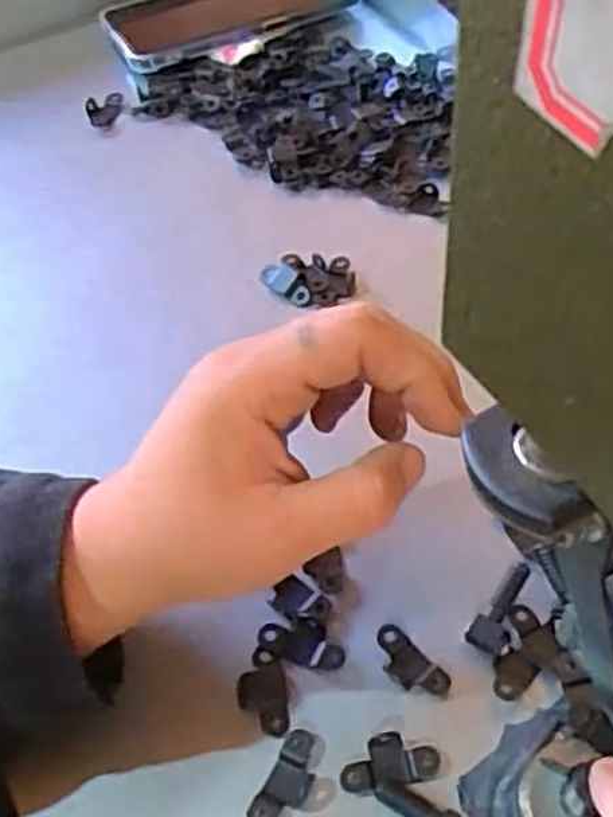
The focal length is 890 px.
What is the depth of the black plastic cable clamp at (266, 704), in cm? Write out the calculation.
Endpoints: (273, 662), (273, 737)
Physical size ≈ 2.7 cm
Size in pixels = 737 − 662 = 75 px
Depth = focal length × physical size ÷ size in pixels = 890 × 2.7 ÷ 75 = 32.0 cm
